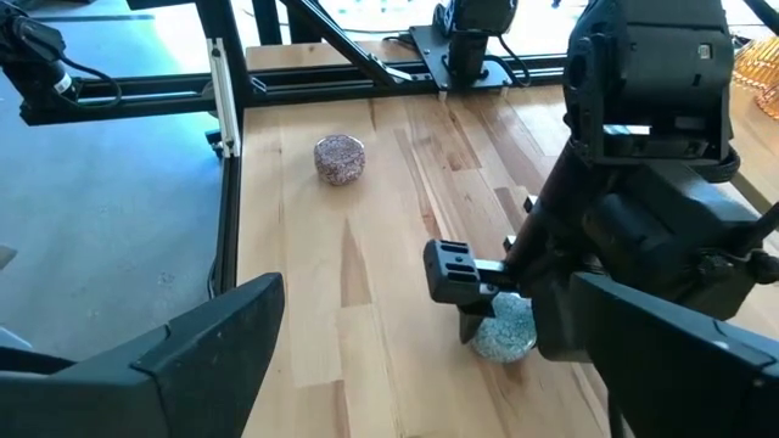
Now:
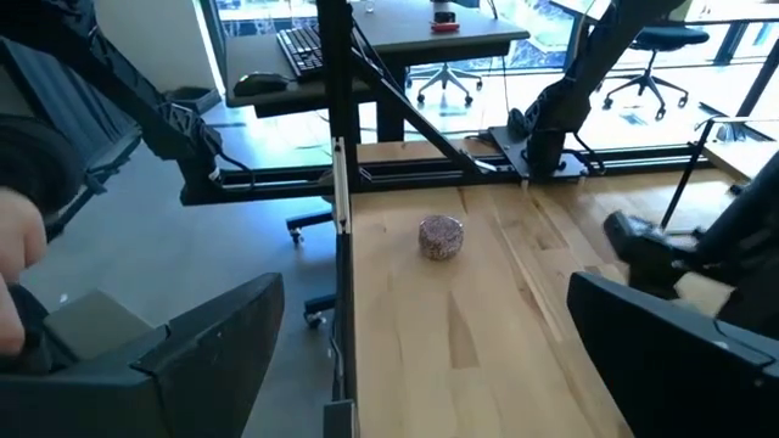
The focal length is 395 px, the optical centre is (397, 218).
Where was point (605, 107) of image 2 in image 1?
[554, 5]
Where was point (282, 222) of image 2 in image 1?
[200, 135]
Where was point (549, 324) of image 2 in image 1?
hidden
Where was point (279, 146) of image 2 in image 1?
[193, 46]
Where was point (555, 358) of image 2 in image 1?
hidden
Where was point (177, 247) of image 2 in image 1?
[80, 167]
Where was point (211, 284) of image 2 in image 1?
[125, 207]
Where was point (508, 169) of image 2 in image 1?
[425, 78]
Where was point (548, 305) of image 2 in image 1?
[451, 232]
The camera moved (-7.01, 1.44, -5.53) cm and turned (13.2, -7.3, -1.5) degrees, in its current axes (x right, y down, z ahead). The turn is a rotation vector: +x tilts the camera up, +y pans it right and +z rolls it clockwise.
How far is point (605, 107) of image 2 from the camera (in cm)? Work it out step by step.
In image 1: (554, 5)
Lens distortion: small
With the camera's turn undone = (554, 5) rotated by (-13.2, 7.3, 1.5) degrees = (602, 107)
Shift in x = 602 - 605 = -3 px, too small to triangulate
Depth by eye ≈ 311.6 cm
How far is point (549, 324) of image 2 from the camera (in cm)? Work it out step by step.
In image 1: hidden, so can't triangulate
Depth by eye ≈ 47.1 cm
